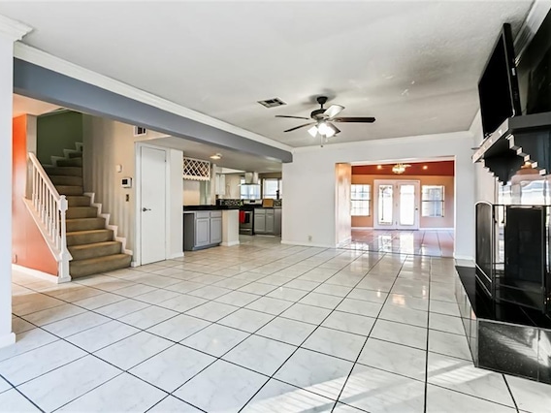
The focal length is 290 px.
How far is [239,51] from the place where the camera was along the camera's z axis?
268 centimetres

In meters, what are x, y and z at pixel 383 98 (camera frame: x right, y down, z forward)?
(1.43, -1.43, 3.82)

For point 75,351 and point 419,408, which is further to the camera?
point 75,351

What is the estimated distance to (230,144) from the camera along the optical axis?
520 cm

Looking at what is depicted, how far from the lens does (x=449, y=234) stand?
395 inches

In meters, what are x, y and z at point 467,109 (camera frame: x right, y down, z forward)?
(2.80, -1.42, 4.24)

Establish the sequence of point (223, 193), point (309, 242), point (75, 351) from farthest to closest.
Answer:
point (223, 193) > point (309, 242) > point (75, 351)

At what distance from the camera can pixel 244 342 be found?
2333 mm

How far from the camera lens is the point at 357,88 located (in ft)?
11.5

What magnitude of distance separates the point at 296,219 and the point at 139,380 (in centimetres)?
578

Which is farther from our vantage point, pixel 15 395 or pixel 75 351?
pixel 75 351

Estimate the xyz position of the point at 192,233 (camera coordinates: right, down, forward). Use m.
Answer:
(-1.93, 0.62, 6.72)

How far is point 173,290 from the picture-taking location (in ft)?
12.2

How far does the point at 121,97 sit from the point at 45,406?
303 centimetres

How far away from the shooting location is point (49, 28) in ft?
7.64

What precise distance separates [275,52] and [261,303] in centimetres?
258

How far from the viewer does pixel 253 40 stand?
97.6 inches

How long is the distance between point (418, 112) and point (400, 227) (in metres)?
8.06

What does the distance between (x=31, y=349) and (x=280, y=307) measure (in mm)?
2136

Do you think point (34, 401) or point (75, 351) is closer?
point (34, 401)

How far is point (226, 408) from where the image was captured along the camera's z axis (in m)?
1.59

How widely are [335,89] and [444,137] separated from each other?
3.43m

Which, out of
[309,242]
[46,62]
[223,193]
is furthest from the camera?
[223,193]
